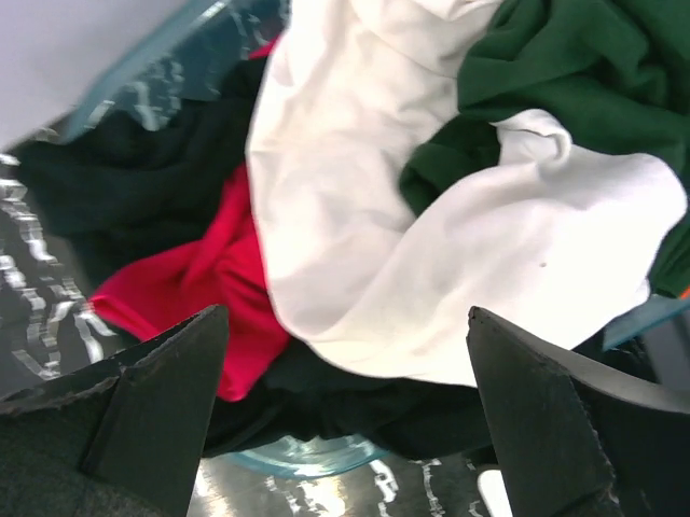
Input: Estimate how far from the lens point (x=406, y=35) is.
Output: 21.8 cm.
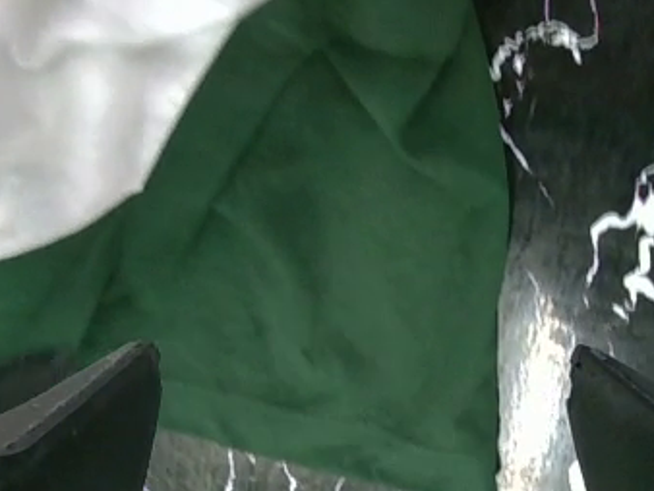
Input: Estimate how far from the lens point (x=531, y=259) is.
Output: 24.9 cm.
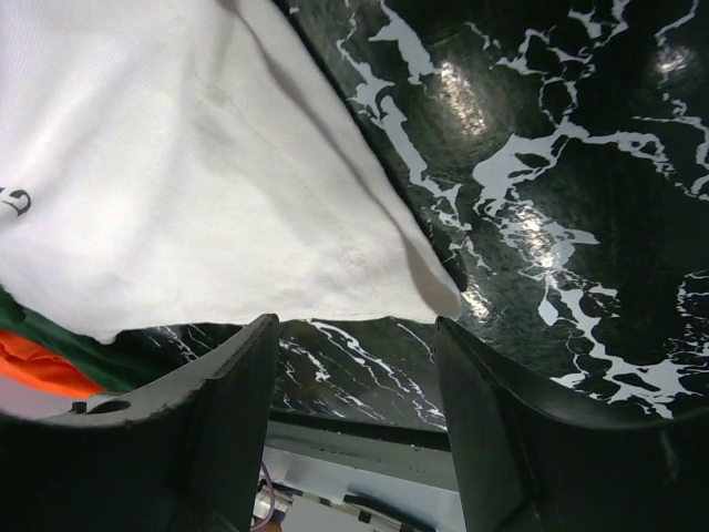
Input: Estimate how far from the lens point (x=566, y=391) is.
Output: 8.4 cm.
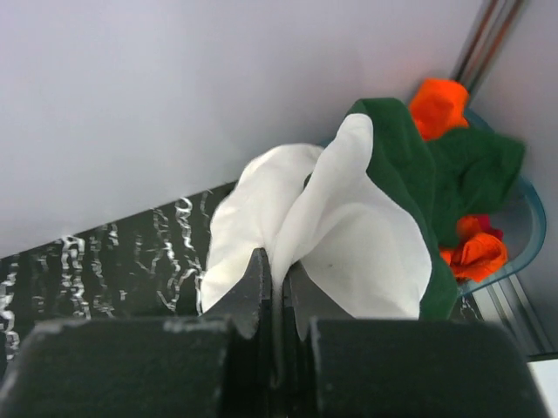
Input: Estimate how far from the lens point (x=211, y=137) is.
Output: 44.4 cm.
